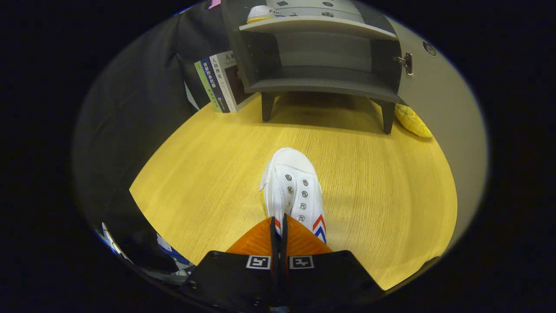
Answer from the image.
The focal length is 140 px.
**If you measured straight from the wooden tabletop at (216,174) to pixel (254,210) with a ruler, what would you get?**
I'd say 12.6 cm.

**If you measured straight from pixel (365,151) to the dark grey shoe cabinet at (319,83) with a ruler, what would you get?**
I'd say 18.6 cm.

**If you measured straight from pixel (375,220) to pixel (349,204) with a ruler, what would you get?**
I'd say 6.1 cm.

**If you measured straight from pixel (204,204) to pixel (215,110) with a ruler, what would you get?**
I'd say 42.5 cm.

**Quick one: how much further out is the wooden tabletop at (216,174) than the dark grey shoe cabinet at (319,83)?**
By about 5.2 cm.

